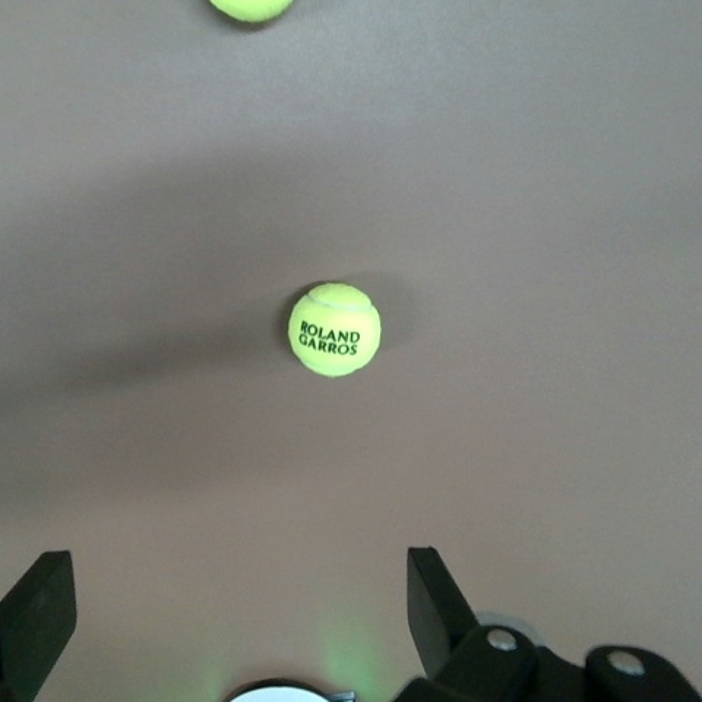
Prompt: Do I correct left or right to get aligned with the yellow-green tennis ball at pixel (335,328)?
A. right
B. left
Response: A. right

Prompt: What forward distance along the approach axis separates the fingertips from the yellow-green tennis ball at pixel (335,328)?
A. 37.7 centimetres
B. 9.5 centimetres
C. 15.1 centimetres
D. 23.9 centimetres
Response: D. 23.9 centimetres

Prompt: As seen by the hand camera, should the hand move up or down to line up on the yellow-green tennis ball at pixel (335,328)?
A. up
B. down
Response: A. up

